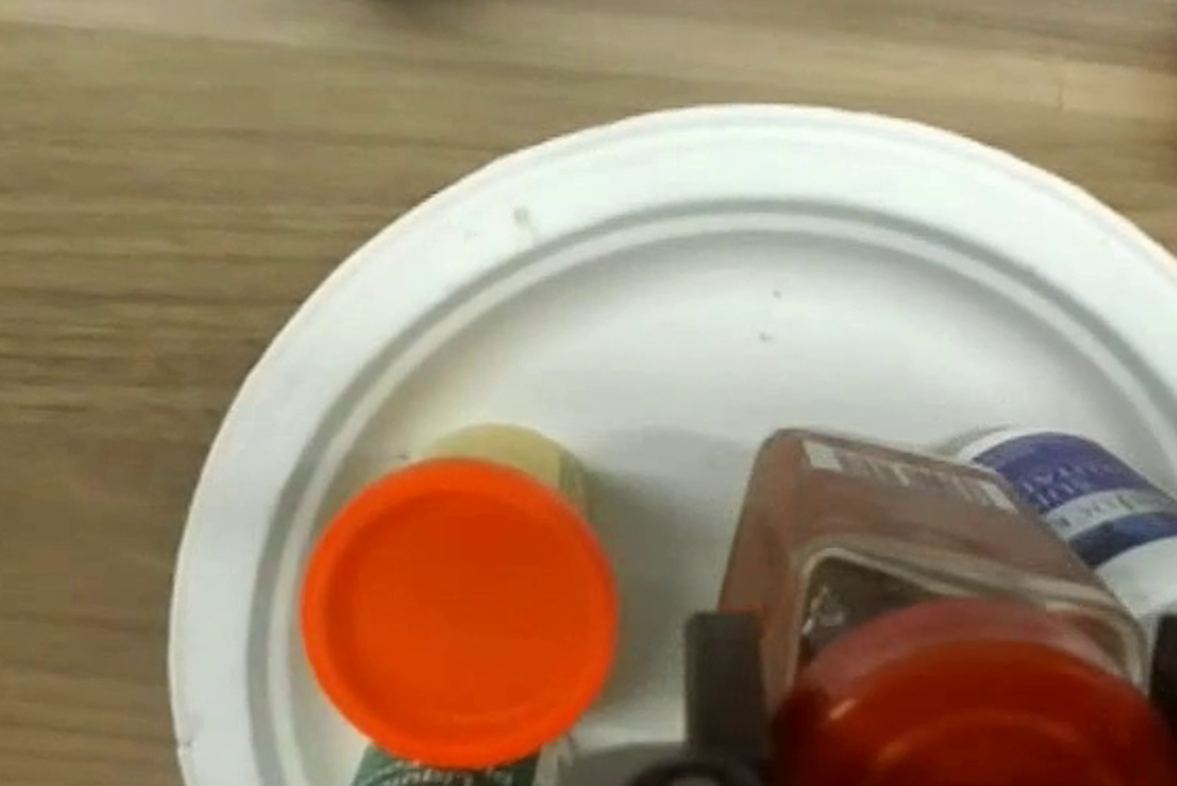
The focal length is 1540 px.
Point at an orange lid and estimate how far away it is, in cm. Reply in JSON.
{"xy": [455, 586], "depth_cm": 24.6}
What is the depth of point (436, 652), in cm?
24.9
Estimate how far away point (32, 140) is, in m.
0.279
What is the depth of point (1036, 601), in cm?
16.4
